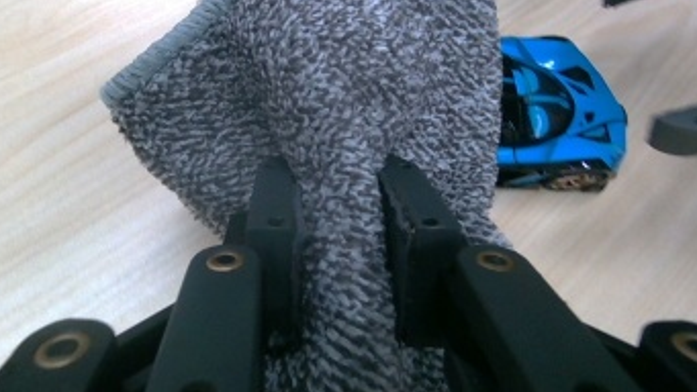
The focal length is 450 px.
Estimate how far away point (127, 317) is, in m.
0.16
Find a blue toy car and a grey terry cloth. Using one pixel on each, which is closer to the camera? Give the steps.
Blue toy car: at (561, 150), depth ≈ 17.8 cm
Grey terry cloth: at (326, 64), depth ≈ 8.7 cm
Depths: 8.7 < 17.8
Closer: grey terry cloth
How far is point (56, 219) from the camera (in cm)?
17.0
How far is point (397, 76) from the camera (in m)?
0.09
